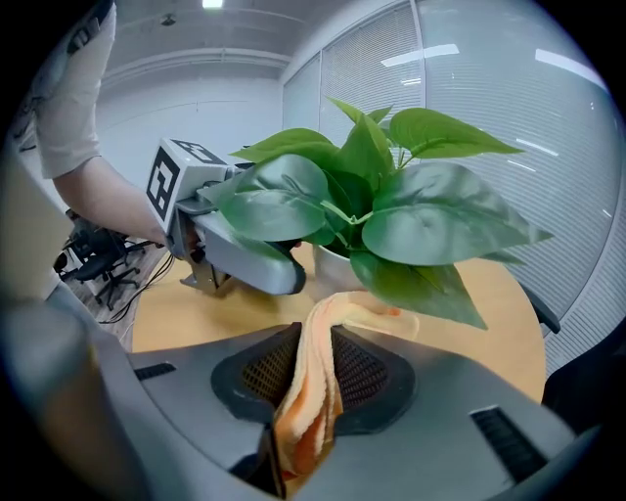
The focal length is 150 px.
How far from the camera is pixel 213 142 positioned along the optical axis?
1758mm

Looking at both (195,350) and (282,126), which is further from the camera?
(282,126)

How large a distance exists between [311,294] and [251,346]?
0.129 meters

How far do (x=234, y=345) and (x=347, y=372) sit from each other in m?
0.072

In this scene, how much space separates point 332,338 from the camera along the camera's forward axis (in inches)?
3.89

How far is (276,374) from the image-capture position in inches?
2.96

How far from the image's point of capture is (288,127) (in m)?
1.818

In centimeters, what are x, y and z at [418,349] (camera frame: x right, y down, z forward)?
(5.5, 5.4, 6.2)

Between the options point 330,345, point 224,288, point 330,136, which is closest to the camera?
point 330,345

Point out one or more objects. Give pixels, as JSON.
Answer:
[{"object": "pot", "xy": [332, 267]}, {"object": "folded orange cloth", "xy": [311, 392]}]

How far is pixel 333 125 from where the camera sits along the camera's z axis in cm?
112.9

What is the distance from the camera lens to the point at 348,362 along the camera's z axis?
0.263 ft

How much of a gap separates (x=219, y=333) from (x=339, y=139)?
4.882 feet

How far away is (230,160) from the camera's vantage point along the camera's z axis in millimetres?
1960

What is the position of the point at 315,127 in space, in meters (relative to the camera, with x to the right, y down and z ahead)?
(-0.002, -1.318, 1.333)

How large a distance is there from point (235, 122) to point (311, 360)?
294.8 cm

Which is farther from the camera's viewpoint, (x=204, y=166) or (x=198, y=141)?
(x=198, y=141)

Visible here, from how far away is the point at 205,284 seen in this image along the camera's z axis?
141 millimetres
